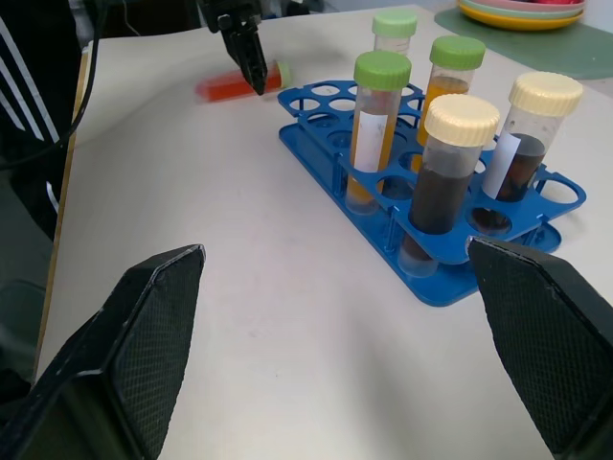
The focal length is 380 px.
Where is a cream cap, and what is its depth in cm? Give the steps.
Location: (463, 120)
Opposite edges: (428, 109), (495, 131)
Apparent span = sqrt((495 - 428)**2 + (131 - 109)**2) = 71 px
True span ~ 3.3 cm
Depth = focal length * true span / apparent span = 380 * 3.3 / 71 = 17.7 cm
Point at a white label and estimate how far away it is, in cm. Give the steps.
Location: (371, 131)
Opposite edges: (357, 141), (381, 144)
Apparent span = sqrt((381 - 357)**2 + (144 - 141)**2) = 24 px
True span ~ 1.7 cm
Depth = focal length * true span / apparent span = 380 * 1.7 / 24 = 26.9 cm
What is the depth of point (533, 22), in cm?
59.8
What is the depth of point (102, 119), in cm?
42.7
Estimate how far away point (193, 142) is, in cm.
38.7
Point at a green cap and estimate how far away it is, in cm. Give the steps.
Location: (458, 53)
Opposite edges: (432, 47), (483, 57)
Apparent span = sqrt((483 - 432)**2 + (57 - 47)**2) = 52 px
True span ~ 3.4 cm
Depth = focal length * true span / apparent span = 380 * 3.4 / 52 = 24.8 cm
